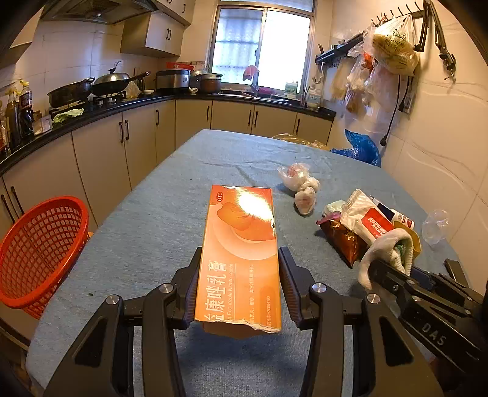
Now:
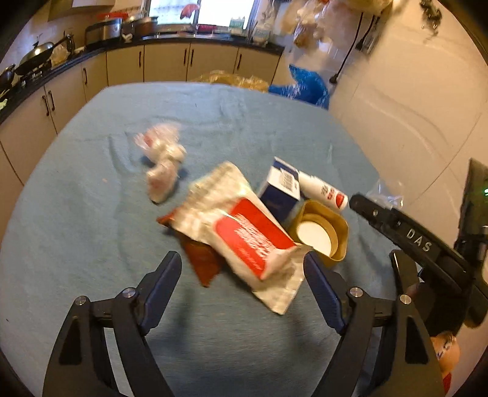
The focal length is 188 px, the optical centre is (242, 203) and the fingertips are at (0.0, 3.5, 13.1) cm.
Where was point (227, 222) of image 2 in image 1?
[366, 221]
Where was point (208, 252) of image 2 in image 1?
[353, 240]
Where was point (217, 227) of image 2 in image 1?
[363, 222]
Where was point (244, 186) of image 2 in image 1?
[370, 202]
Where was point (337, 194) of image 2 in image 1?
[407, 219]
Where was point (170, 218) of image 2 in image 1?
[329, 219]
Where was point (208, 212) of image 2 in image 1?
[353, 215]
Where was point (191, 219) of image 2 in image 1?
[346, 218]
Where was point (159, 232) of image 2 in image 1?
[309, 233]
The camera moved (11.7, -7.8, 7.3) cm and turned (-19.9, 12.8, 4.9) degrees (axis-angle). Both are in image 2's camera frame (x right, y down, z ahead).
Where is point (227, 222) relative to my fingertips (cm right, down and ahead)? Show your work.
In image 1: (366, 221)
Lens distortion: too large to triangulate
Estimated depth ≈ 14.6 cm
Right of the camera = (x - centre x) * depth / focal length = (227 - 242) * 14.6 / 188 = -1.2 cm
Down from the camera = (y - centre y) * depth / focal length = (222 - 203) * 14.6 / 188 = 1.5 cm
From the fingertips = (right, down, depth) - fingertips = (-1.2, 1.5, 14.6) - (0.0, 3.5, 13.1) = (-1.2, -2.0, 1.5) cm
Would closing now pinch that exact spot? no
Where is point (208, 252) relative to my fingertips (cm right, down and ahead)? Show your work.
In image 1: (353, 240)
Lens distortion: too large to triangulate
Estimated depth ≈ 14.7 cm
Right of the camera ≈ -2.8 cm
Down from the camera ≈ 4.0 cm
From the fingertips = (right, down, depth) - fingertips = (-2.8, 4.0, 14.7) - (0.0, 3.5, 13.1) = (-2.8, 0.5, 1.6) cm
Would closing now pinch that exact spot? maybe
